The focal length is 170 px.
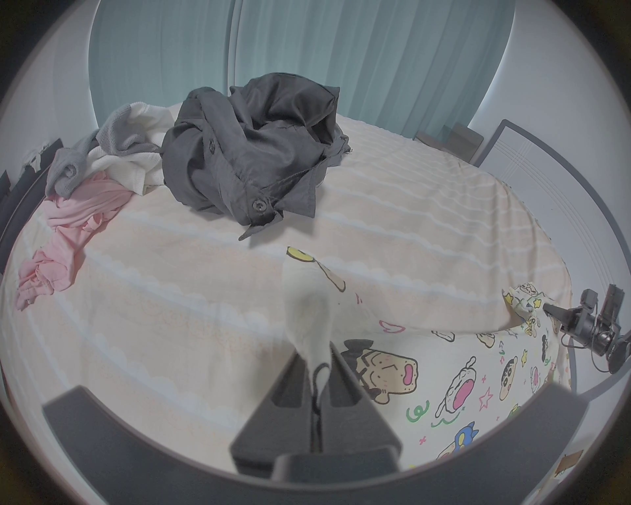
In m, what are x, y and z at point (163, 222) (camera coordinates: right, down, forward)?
(-0.192, -0.039, 0.171)

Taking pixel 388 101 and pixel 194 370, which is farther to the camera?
pixel 388 101

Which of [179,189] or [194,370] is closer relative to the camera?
[194,370]

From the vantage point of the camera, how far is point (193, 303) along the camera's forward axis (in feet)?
0.42

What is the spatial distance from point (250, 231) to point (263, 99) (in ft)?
0.61

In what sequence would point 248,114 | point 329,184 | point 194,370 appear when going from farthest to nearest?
point 329,184, point 248,114, point 194,370

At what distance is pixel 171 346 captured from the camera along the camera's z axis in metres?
0.10

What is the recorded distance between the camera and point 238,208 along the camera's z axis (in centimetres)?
15.2

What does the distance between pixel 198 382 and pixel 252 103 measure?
0.31 m

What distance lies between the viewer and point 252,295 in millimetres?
145

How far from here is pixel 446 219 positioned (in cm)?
29.9

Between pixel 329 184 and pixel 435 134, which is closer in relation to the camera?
pixel 329 184

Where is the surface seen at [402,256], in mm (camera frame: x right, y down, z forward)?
(113, 5, 207)

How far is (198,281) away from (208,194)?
0.09 metres

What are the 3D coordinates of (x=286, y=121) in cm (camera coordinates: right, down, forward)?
(-4.2, -19.1, 20.8)

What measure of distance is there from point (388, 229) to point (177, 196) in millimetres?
273

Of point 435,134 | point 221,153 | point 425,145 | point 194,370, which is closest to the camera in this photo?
point 194,370

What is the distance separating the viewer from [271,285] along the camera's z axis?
6.04 inches

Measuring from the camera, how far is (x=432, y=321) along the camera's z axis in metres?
0.16

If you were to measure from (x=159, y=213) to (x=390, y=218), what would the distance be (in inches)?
13.28

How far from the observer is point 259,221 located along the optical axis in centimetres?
16.3

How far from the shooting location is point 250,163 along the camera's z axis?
0.13 meters

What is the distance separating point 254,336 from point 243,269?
6.5 centimetres
